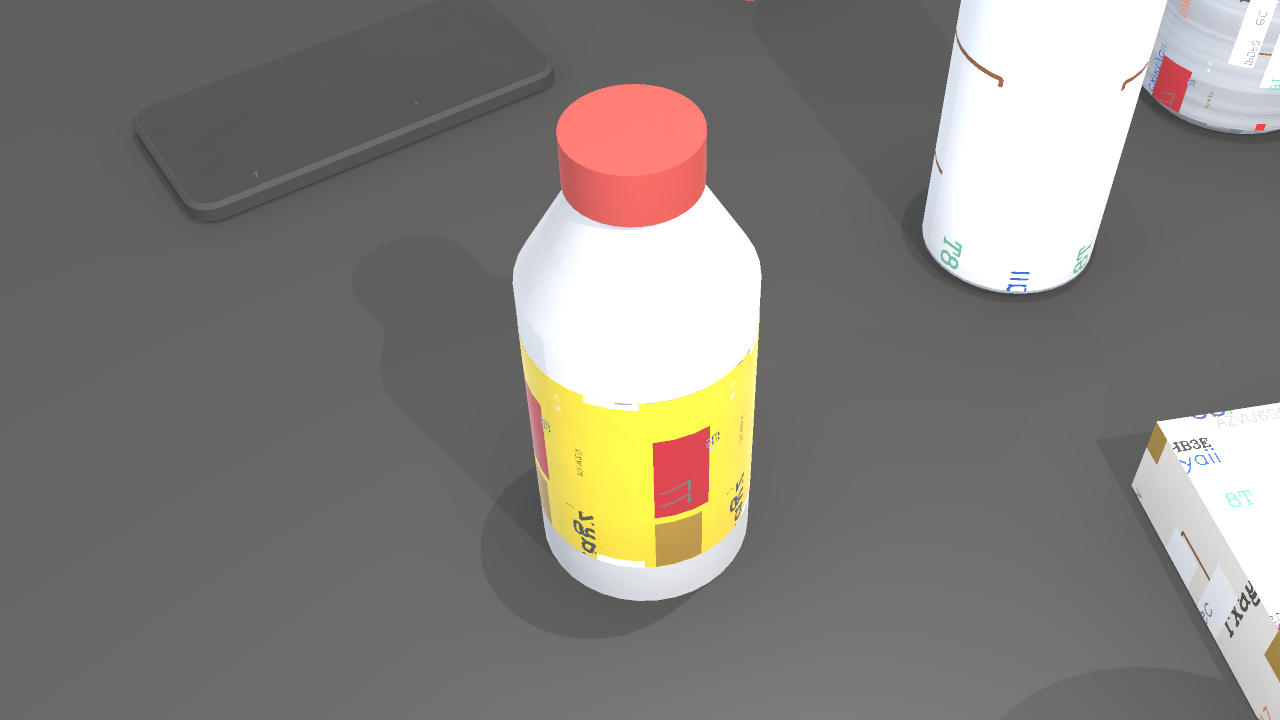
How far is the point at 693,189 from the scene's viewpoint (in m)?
0.26

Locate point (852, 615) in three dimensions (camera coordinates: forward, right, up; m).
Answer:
(0.335, 0.054, -0.064)

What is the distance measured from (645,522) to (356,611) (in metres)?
0.08

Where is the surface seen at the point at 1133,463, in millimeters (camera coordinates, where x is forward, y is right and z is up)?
(366, 136, -29)

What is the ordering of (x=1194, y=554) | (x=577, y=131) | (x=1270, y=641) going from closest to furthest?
(x=577, y=131), (x=1270, y=641), (x=1194, y=554)

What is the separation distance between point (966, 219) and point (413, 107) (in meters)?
0.20

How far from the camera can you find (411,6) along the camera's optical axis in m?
0.53

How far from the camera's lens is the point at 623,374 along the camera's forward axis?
277mm

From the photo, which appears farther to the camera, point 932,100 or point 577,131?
point 932,100

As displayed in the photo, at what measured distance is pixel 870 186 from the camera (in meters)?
0.45

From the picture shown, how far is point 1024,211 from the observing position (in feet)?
1.26

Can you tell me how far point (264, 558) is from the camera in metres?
0.35

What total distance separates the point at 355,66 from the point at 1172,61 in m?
0.29

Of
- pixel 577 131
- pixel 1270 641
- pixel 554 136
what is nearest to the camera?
pixel 577 131

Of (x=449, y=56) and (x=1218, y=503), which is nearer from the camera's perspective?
(x=1218, y=503)

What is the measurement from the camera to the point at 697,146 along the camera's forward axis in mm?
260

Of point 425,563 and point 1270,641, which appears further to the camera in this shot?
point 425,563

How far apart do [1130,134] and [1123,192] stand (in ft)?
0.11

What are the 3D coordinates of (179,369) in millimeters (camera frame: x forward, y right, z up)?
(399, -139, -3)

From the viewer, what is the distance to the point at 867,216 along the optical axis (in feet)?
1.44

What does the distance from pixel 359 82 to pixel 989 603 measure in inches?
11.48

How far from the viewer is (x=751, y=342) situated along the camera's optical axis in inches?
11.54

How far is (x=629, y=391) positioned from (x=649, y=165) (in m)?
0.05
